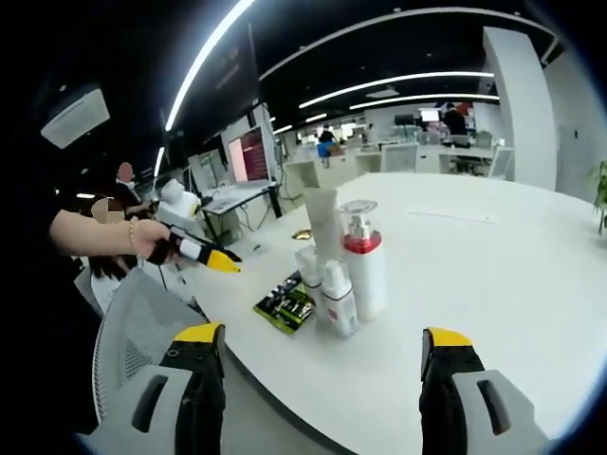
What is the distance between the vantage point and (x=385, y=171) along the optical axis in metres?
1.831

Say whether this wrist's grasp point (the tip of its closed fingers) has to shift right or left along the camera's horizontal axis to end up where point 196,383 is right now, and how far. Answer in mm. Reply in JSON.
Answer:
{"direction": "left", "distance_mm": 54}

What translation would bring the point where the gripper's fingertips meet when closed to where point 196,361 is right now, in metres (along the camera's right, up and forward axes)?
(-0.061, 0.002, -0.067)

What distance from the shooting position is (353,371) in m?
0.197

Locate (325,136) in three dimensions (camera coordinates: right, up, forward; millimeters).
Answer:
(247, 2188, 4083)

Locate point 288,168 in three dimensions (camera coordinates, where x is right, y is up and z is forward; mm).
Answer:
(-509, 1301, 3738)

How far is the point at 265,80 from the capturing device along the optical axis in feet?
10.868

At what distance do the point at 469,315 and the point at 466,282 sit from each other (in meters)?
0.075

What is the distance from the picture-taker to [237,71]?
0.494m

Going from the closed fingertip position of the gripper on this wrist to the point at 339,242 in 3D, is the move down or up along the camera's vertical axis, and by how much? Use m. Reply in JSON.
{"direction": "up", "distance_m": 0.046}

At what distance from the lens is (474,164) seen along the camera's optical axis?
6.612ft

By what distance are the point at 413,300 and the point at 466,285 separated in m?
0.103

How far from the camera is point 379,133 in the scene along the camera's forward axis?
493.0cm

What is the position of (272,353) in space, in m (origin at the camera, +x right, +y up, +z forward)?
(-0.060, -0.169, 0.244)

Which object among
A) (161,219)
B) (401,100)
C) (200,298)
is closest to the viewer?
(161,219)

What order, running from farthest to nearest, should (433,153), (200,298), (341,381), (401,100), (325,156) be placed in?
1. (401,100)
2. (325,156)
3. (433,153)
4. (200,298)
5. (341,381)

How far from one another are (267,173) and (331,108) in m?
5.374

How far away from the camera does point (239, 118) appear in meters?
0.637

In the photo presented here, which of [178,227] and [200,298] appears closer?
[178,227]

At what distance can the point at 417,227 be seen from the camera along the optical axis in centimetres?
47.4

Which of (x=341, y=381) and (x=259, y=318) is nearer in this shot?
(x=341, y=381)

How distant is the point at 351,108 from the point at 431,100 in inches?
92.51

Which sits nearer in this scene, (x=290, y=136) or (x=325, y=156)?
(x=325, y=156)

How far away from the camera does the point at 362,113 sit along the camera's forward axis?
4844 mm

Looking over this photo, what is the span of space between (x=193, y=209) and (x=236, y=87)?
1.811 feet

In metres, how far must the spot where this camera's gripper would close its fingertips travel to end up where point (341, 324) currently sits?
0.119

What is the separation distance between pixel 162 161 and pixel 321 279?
19.275 ft
